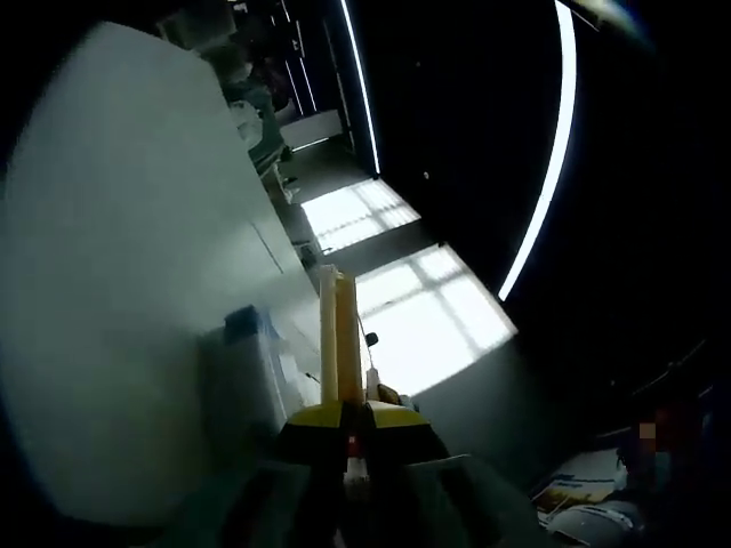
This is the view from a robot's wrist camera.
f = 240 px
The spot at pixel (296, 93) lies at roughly 4.33 meters from the camera.
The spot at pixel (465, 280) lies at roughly 3.02 meters from the camera.
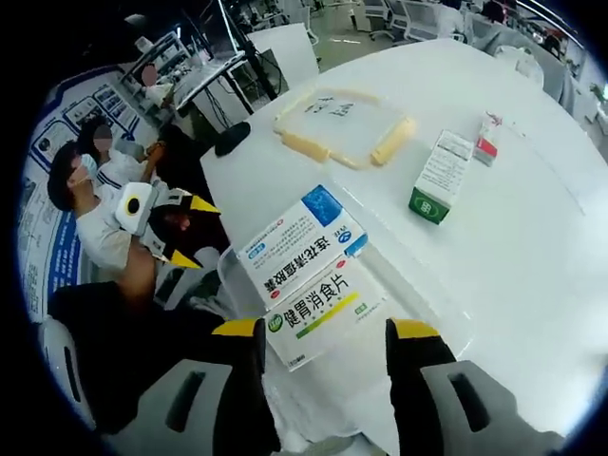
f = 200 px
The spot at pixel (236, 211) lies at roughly 0.31 meters from the camera.
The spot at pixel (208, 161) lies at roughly 0.40 meters from the camera.
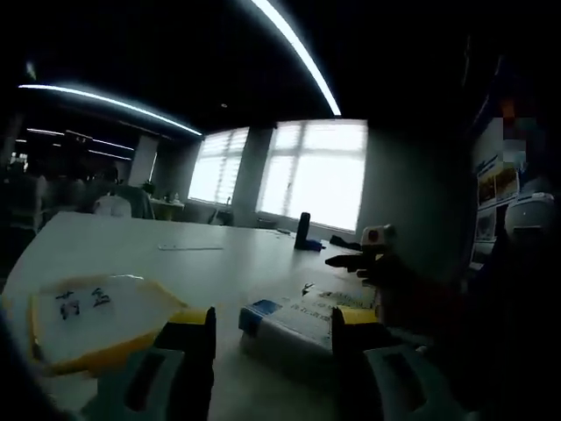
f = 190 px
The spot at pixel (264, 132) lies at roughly 3.28 meters from the camera.
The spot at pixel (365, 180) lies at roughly 2.32 meters from the camera.
